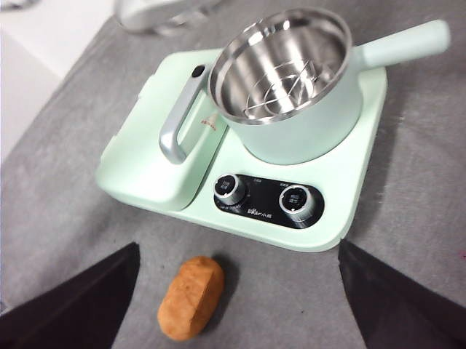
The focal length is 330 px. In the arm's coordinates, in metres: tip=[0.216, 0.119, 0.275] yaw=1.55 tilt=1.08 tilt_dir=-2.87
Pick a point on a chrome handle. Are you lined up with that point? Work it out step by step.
Chrome handle: at (172, 150)
Spot straight below the gripper: below the image
Offset right in the image ≈ -0.155 m
Offset up in the image ≈ 0.202 m
Image right, in the arm's axes = (cos(yaw), sin(yaw)) = (cos(1.55), sin(1.55)) = (0.021, 1.000)
Image up, in the arm's axes = (-sin(yaw), cos(yaw)) = (-1.000, 0.021)
Move = offset right * image right + offset up * image up = -0.155 * (0.021, 1.000) + 0.202 * (-1.000, 0.021) = (-0.205, -0.151) m
Goal = tip + move = (0.216, 0.119) + (-0.205, -0.151) = (0.011, -0.032) m
Distance to move = sqrt((-0.205)^2 + (-0.151)^2) = 0.255 m
Lined up (within 0.02 m)? 0.255 >= 0.02, so no
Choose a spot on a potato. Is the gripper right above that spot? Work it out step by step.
Potato: at (190, 302)
Spot straight below the gripper: below the image
Offset right in the image ≈ -0.160 m
Offset up in the image ≈ 0.048 m
Image right, in the arm's axes = (cos(yaw), sin(yaw)) = (cos(1.55), sin(1.55)) = (0.021, 1.000)
Image up, in the arm's axes = (-sin(yaw), cos(yaw)) = (-1.000, 0.021)
Move = offset right * image right + offset up * image up = -0.160 * (0.021, 1.000) + 0.048 * (-1.000, 0.021) = (-0.051, -0.159) m
Goal = tip + move = (0.216, 0.119) + (-0.051, -0.159) = (0.165, -0.040) m
Distance to move = sqrt((-0.051)^2 + (-0.159)^2) = 0.167 m
Lined up (within 0.02 m)? 0.167 >= 0.02, so no
